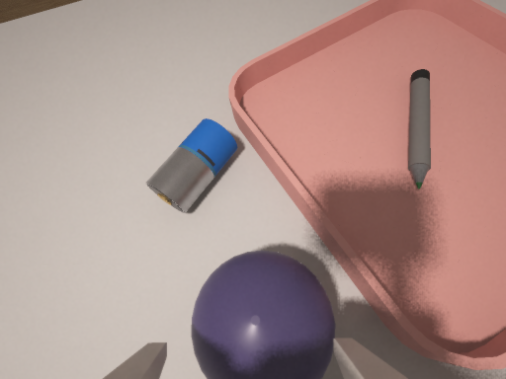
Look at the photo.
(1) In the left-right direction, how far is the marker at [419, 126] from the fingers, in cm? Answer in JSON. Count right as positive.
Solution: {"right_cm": 11.7}
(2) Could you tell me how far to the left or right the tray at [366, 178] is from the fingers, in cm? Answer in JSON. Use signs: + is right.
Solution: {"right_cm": 8.1}
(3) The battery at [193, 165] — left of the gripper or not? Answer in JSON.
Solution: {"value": true}
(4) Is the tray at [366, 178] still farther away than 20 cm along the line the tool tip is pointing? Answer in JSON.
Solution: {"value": false}
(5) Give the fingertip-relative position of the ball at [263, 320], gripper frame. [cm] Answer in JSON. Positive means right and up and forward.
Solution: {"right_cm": 0.5, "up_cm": 0.9, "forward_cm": 0.1}
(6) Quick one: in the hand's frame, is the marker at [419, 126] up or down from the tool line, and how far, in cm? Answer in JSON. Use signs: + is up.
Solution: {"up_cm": 9.6}
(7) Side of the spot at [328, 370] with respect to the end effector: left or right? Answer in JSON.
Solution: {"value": "right"}
